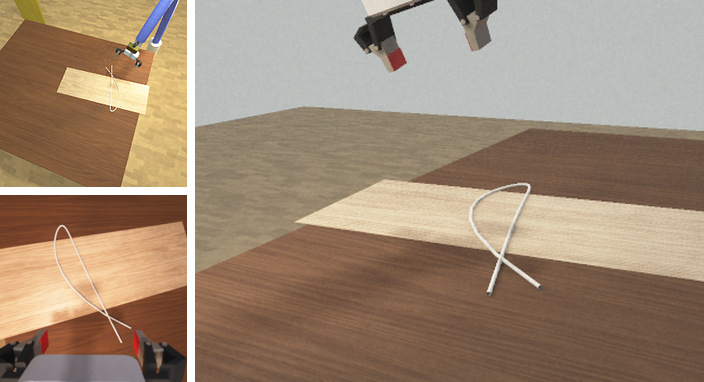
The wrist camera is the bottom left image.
Prompt: Camera-to-spot at (87, 196) range, in centimeters? Round it. Answer in JSON.
Response: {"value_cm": 37}

Prompt: depth from camera for the spot at (131, 228)
Use centimeters. Round it. Answer in JSON.
Response: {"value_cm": 38}

Prompt: Given 70 cm, is the spot at (155, 230) nearer the camera than that? Answer in JSON.
Response: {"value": true}

Prompt: Find the depth of the spot at (151, 333). Use centimeters. Round it. Answer in JSON.
Response: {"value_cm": 36}

